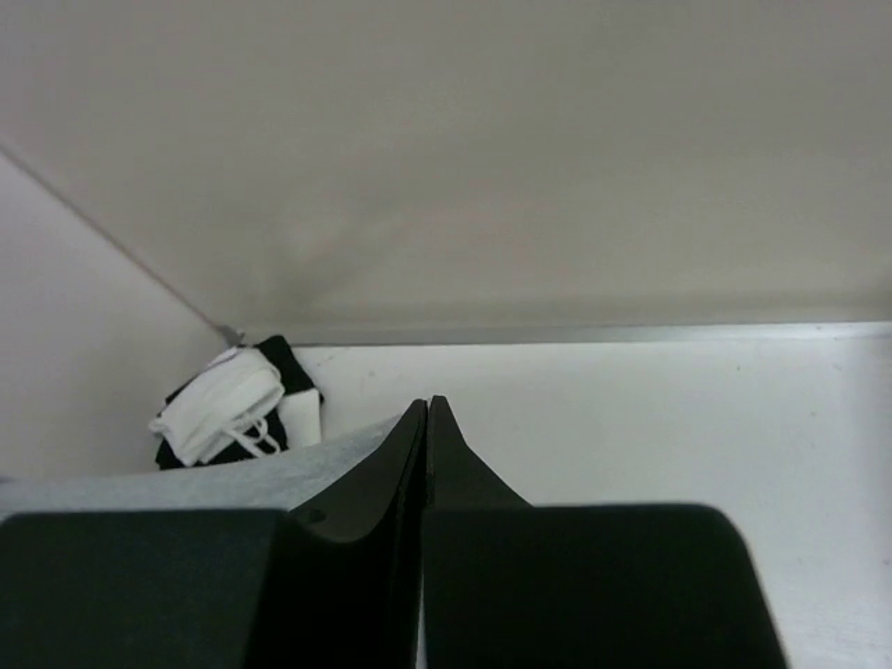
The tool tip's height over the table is 44.8cm.
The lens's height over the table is 56.9cm.
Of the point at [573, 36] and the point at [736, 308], the point at [736, 308] is lower.
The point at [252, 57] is 41.6cm above the table.
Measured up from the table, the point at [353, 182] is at 26.8cm.
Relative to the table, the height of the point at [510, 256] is 13.4cm.
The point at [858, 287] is 5.0cm above the table.
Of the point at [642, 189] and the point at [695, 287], the point at [695, 287] is lower.
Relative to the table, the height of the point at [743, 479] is 0.0cm.
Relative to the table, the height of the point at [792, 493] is 0.0cm.
